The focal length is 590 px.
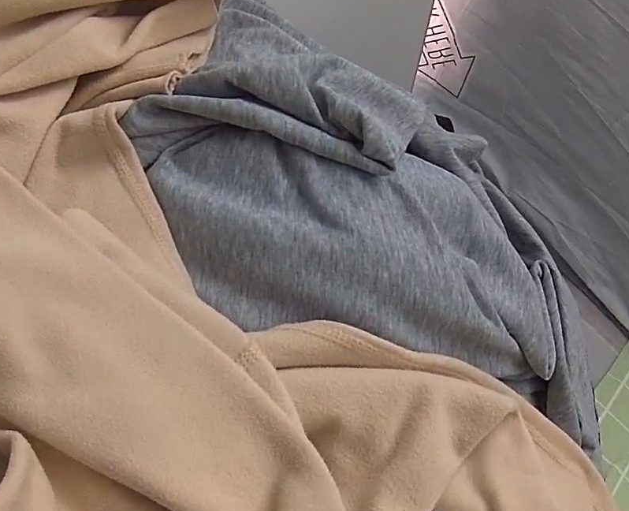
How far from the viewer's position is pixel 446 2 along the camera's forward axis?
0.543 metres

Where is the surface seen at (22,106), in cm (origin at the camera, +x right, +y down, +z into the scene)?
(-9.2, -5.4, 17.4)

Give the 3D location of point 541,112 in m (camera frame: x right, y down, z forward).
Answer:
(0.219, -0.146, 0.527)

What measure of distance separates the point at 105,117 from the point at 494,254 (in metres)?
0.146

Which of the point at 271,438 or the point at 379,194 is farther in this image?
the point at 379,194

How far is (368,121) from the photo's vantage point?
0.201 metres

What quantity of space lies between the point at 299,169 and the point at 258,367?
72 mm

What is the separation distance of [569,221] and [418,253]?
397mm

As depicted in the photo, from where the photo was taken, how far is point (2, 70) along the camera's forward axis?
0.179 meters

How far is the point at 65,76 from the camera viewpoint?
185mm

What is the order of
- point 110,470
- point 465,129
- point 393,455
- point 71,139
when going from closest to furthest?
1. point 110,470
2. point 393,455
3. point 71,139
4. point 465,129

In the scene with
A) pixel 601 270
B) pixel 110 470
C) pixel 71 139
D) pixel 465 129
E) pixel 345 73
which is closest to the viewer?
pixel 110 470

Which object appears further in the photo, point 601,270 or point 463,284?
point 601,270

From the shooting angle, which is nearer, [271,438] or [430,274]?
[271,438]

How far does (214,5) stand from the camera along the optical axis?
0.720 ft

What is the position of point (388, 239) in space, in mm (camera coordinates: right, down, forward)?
(24, -6, 191)

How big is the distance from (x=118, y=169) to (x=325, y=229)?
0.067m

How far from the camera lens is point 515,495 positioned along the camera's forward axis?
0.547ft

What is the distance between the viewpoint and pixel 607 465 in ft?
1.111

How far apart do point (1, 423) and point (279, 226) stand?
99mm

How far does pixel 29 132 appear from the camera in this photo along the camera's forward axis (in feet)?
0.572

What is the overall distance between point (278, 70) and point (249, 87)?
0.47 inches

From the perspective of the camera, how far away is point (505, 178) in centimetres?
56.6
